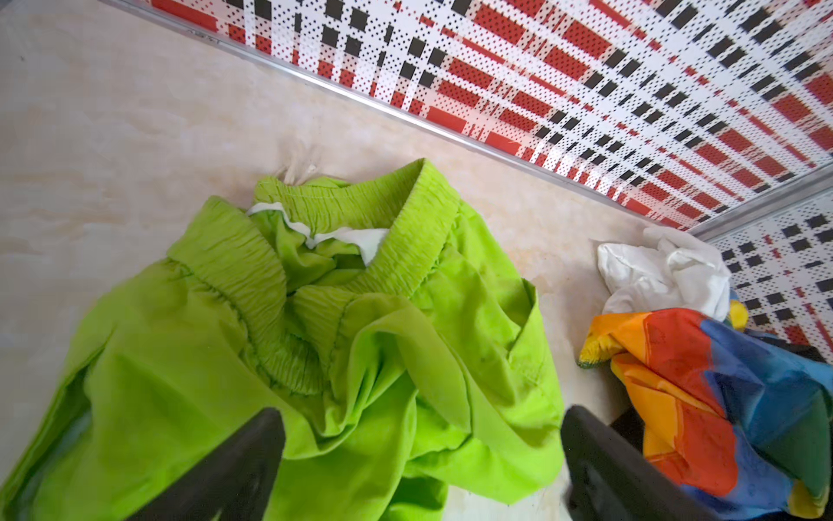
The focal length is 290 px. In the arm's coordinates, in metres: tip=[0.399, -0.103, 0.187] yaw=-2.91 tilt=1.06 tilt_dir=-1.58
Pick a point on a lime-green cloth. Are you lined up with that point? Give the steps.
Lime-green cloth: at (380, 398)
Where the gripper would land if it went straight down: (351, 435)
Offset right in the image ≈ 0.015 m
Offset up in the image ≈ 0.019 m
Image right, in the arm's axes = (cos(yaw), sin(yaw)) = (cos(-2.91), sin(-2.91)) = (-0.973, -0.230)
Image up, in the arm's axes = (-sin(yaw), cos(yaw)) = (0.230, -0.973)
Move = offset right × image right + offset up × image up = 0.015 × (-0.973, -0.230) + 0.019 × (0.230, -0.973) = (-0.010, -0.022) m
New position = tip + move = (0.399, -0.103) + (-0.010, -0.022) = (0.389, -0.125) m
Distance to move = √((-0.010)² + (-0.022)²) = 0.024 m
Lined up (within 0.02 m)? 0.024 ≥ 0.02, so no
